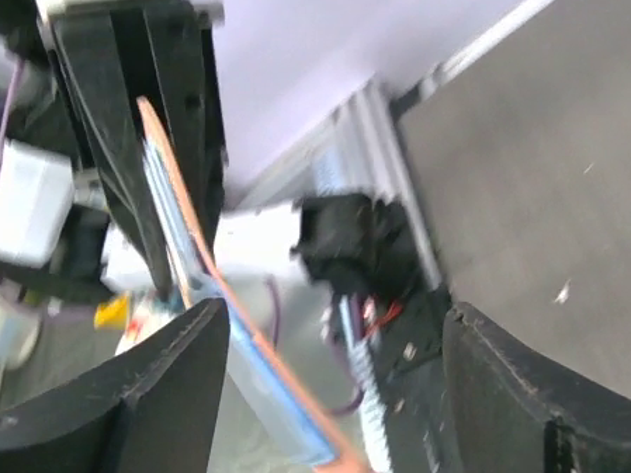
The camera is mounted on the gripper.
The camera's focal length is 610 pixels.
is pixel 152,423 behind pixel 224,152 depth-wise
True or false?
false
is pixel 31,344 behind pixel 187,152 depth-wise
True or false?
true
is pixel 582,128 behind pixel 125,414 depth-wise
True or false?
true
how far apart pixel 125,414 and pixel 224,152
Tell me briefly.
Roughly 0.224 meters.
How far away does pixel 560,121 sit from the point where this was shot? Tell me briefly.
Roughly 0.586 meters from the viewpoint.
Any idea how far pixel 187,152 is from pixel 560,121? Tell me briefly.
Close to 0.443 meters.
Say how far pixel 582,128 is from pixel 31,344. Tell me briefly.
Roughly 3.604 meters.
